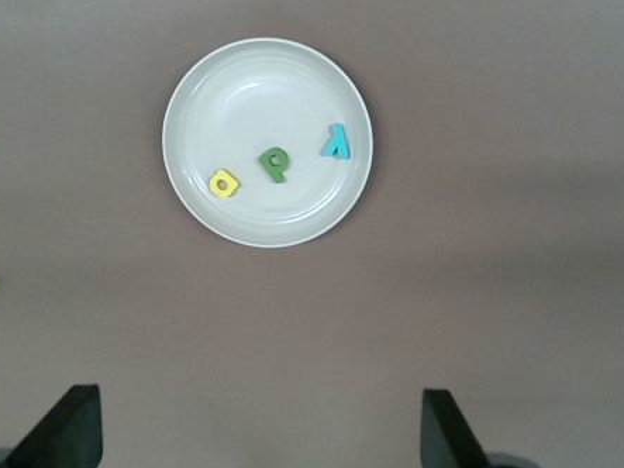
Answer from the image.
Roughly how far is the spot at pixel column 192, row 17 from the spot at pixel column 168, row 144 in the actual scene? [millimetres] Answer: 121 millimetres
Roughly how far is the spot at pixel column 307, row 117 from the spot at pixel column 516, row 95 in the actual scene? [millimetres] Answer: 196 millimetres
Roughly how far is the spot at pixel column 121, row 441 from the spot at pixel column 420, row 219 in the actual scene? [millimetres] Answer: 436 millimetres
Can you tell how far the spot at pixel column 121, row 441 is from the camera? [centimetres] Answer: 65.2 centimetres
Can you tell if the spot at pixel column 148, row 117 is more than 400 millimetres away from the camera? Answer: Yep
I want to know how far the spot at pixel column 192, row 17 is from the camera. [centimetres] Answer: 49.7 centimetres
